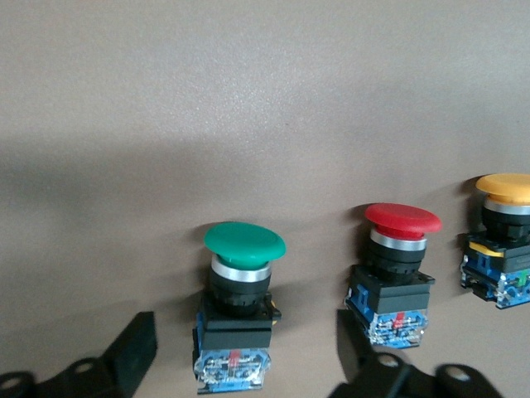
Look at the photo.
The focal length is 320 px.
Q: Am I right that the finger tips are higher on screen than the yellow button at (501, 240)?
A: No.
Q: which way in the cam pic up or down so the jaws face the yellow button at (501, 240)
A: Go up.
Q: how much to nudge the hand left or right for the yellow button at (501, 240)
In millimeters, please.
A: Approximately 150 millimeters to the right.
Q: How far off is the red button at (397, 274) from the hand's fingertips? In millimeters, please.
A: 81 millimeters from the fingertips.
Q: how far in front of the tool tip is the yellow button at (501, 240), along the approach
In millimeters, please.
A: Roughly 27 millimeters ahead of the tips.
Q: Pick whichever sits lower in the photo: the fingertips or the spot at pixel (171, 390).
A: In the photo, the spot at pixel (171, 390) appears lower than the fingertips.
